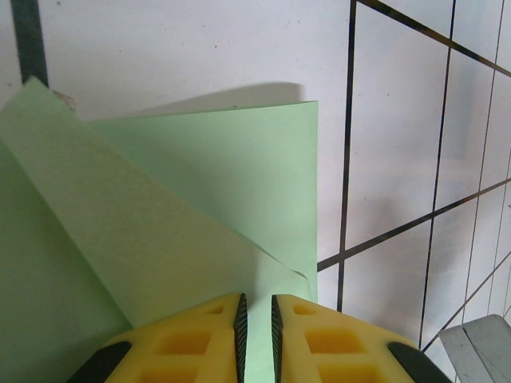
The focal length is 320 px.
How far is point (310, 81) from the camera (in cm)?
10.4
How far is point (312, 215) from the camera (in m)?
0.112
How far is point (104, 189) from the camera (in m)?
0.064
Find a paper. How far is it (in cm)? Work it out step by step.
Pixel: (164, 258)
Opposite edges: (106, 286), (174, 194)
Apparent size = √((174 - 106)² + (286 - 194)²) = 114 px
Actual size ≈ 2.5 cm
Distance from the camera = focal length × actual size / apparent size = 320 × 2.5 / 114 = 7.0 cm
